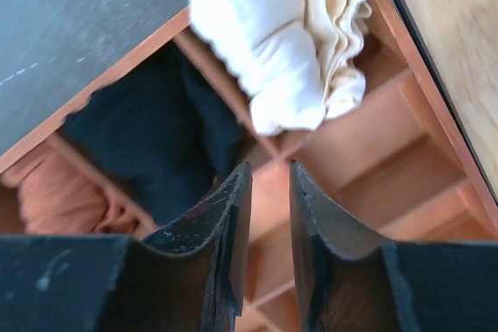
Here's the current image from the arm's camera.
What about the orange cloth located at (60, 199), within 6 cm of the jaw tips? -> No.
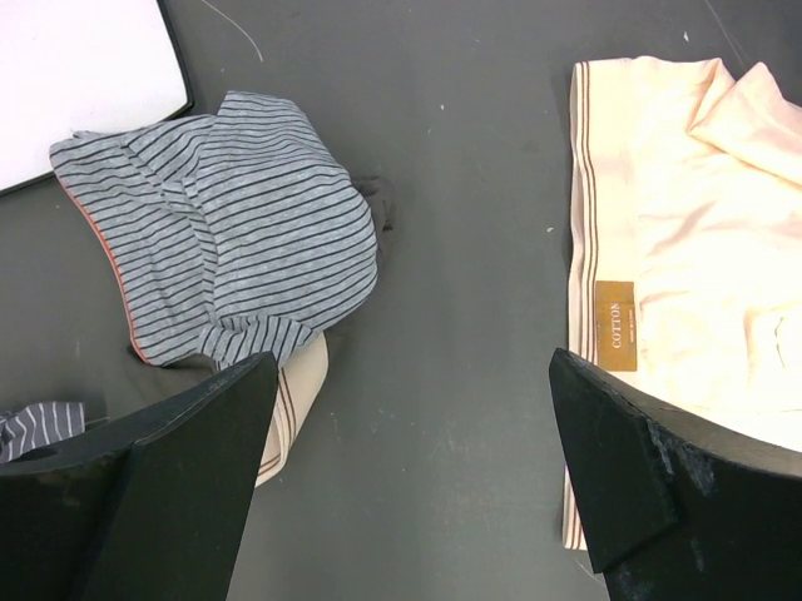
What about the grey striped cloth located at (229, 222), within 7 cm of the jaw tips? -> No.
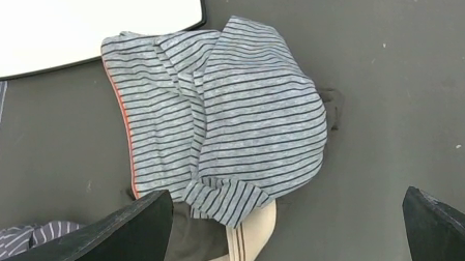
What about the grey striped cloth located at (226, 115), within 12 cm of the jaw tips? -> No.
